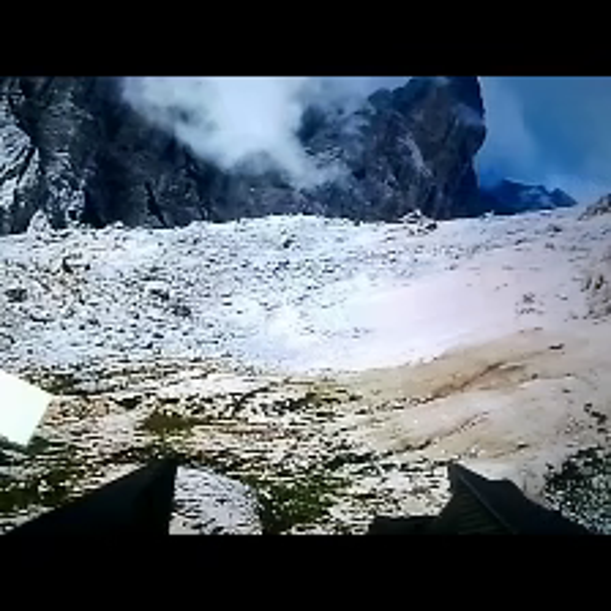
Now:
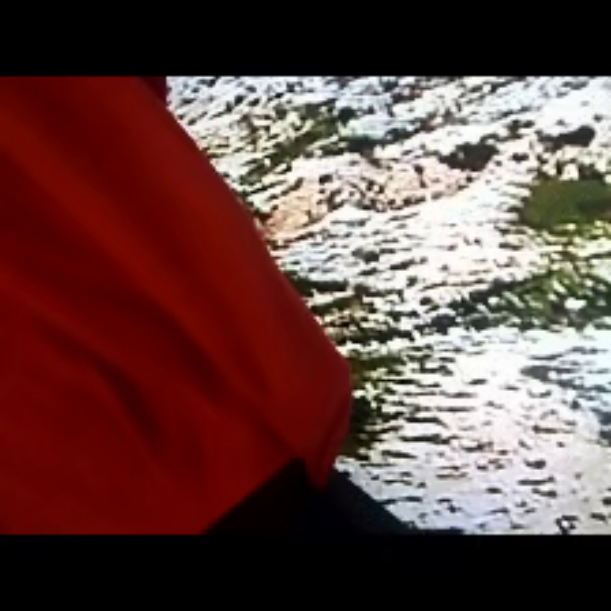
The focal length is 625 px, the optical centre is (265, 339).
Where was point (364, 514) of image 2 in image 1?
on the gripper
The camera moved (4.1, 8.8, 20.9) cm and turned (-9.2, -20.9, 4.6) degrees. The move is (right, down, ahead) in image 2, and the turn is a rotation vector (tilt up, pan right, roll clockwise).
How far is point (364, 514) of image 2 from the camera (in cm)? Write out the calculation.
In image 1: it moves with the camera, so can't triangulate
Estimated depth: about 12.5 cm
